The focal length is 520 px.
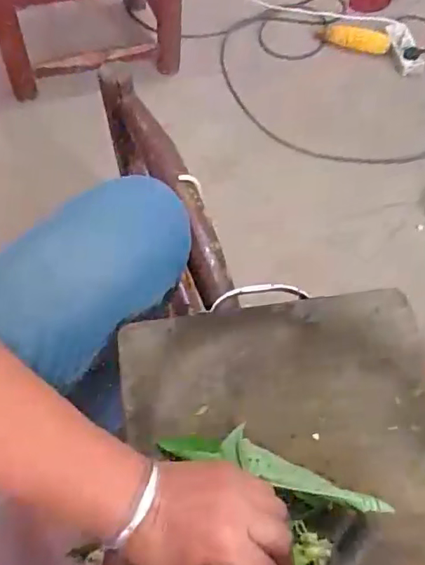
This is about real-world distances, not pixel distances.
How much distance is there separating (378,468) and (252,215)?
69.2cm

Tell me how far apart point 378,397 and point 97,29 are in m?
1.139

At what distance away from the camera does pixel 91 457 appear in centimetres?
33.7

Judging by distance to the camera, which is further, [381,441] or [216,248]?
[216,248]

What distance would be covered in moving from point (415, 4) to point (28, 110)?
108.1 cm

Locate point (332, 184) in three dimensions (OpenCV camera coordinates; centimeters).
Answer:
(24.4, -20.0, 104.1)

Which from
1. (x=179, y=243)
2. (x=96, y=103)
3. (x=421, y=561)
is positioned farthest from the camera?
(x=96, y=103)

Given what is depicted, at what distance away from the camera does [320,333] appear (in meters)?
0.477

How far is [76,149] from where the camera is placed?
1224 millimetres

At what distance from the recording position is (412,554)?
414 mm

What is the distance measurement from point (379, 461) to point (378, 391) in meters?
0.058

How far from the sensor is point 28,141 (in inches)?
48.00

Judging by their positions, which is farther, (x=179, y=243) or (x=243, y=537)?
(x=179, y=243)

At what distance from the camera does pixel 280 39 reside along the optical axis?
4.064ft

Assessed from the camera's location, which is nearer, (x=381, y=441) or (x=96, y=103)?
(x=381, y=441)

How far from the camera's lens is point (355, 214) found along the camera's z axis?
3.273 ft

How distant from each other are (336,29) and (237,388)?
109.3 cm

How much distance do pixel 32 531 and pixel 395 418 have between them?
53.5 cm

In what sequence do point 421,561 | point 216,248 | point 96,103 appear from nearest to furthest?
point 421,561
point 216,248
point 96,103

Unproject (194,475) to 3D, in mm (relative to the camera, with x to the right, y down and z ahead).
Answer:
(-13, 139, 387)

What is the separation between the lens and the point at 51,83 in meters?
1.141

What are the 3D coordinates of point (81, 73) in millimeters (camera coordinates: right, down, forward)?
(-287, -458, 1112)

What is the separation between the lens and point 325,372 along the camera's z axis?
46.6 centimetres
